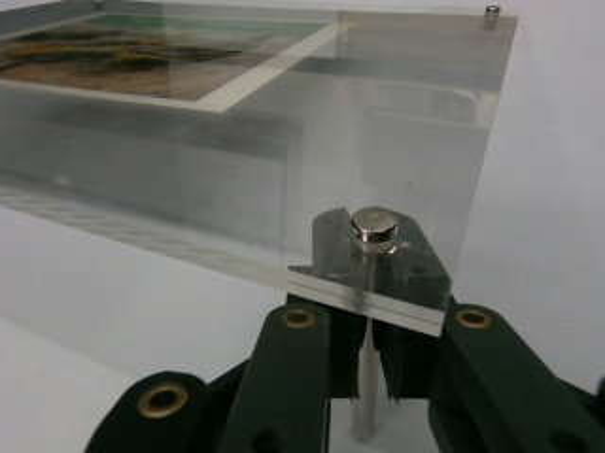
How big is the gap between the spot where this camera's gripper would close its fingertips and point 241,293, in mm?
51

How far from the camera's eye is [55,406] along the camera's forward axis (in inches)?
5.04

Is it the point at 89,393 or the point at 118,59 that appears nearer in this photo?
the point at 89,393

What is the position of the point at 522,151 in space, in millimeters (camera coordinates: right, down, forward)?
(91, -31, 164)

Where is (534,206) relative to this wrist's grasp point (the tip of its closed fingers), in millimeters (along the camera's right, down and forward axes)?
(70, -14, 34)

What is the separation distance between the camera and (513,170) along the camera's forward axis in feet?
0.521

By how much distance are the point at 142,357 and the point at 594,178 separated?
0.174m

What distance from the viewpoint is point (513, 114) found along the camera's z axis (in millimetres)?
181

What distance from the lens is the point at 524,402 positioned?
0.051 meters

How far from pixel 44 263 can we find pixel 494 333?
16.9cm

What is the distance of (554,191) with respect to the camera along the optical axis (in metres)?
0.149

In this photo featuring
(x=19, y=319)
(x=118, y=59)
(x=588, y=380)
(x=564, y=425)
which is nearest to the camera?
(x=564, y=425)

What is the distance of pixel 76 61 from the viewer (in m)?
0.176

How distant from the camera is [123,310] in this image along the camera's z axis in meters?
0.147

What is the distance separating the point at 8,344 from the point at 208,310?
0.070 m

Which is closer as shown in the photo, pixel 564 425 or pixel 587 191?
pixel 564 425

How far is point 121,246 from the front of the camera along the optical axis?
0.167 m

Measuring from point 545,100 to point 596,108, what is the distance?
0.021 meters

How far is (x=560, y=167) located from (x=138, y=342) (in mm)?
168

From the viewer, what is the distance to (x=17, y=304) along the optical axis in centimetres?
15.7

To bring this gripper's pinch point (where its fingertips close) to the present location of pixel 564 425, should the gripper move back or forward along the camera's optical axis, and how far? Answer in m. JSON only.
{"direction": "back", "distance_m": 0.064}

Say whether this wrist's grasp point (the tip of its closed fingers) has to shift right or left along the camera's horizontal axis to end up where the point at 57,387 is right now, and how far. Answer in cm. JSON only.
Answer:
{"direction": "left", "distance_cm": 9.1}

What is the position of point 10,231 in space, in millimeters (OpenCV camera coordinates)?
(-127, 2, 185)

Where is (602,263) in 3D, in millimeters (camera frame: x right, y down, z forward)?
(97, 12, 127)

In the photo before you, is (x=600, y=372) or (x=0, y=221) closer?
(x=600, y=372)

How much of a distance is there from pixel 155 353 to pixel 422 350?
9.4cm

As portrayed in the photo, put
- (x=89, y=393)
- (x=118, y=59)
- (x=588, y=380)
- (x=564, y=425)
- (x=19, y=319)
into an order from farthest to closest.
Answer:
(x=118, y=59), (x=19, y=319), (x=89, y=393), (x=588, y=380), (x=564, y=425)
